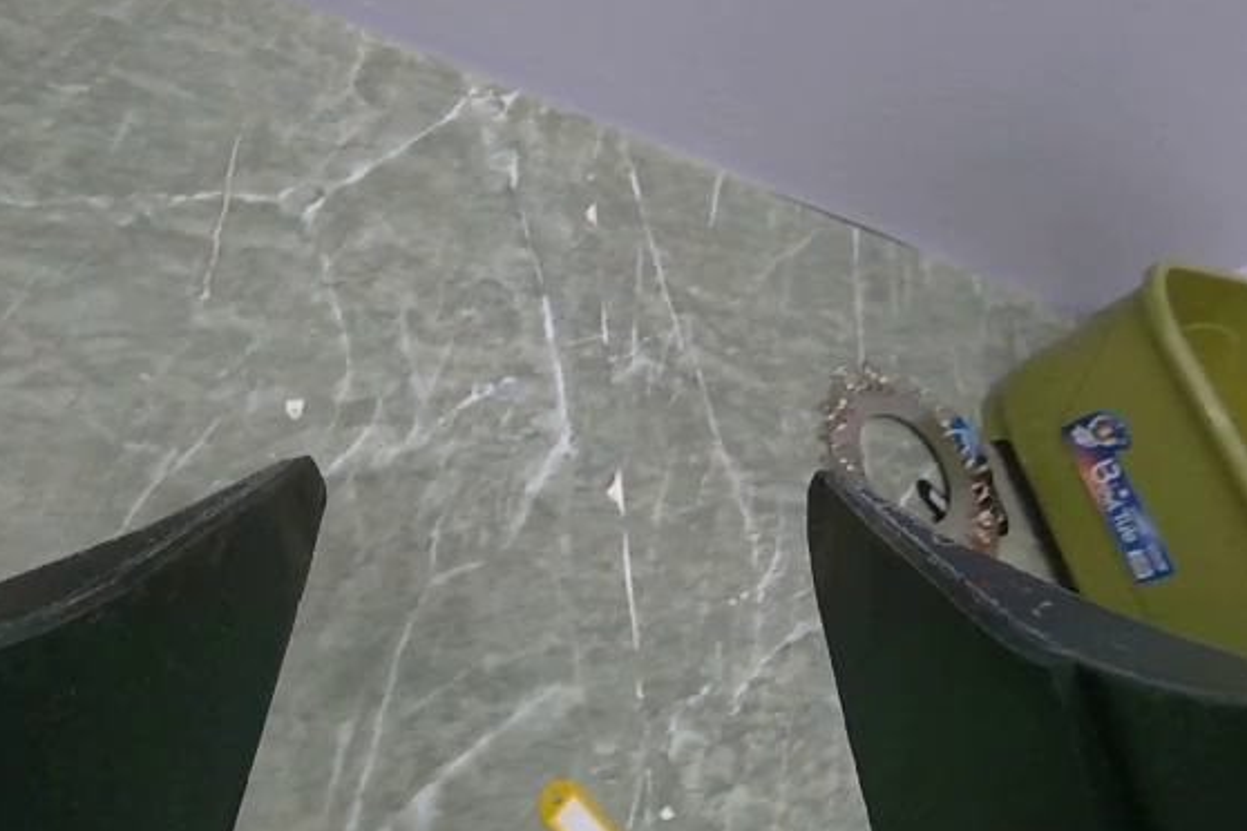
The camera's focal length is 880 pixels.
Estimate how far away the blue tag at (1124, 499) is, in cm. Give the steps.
Real size ≈ 12.0 cm
Endpoints: (1088, 416), (1160, 580)
Apparent size = sqrt((1160 - 1088)^2 + (580 - 416)^2) = 179 px
Depth = focal length * real size / apparent size = 880 * 12.0 / 179 = 59.0 cm
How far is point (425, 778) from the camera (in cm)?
36.0
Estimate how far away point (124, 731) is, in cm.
9.0
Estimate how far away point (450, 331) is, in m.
0.474
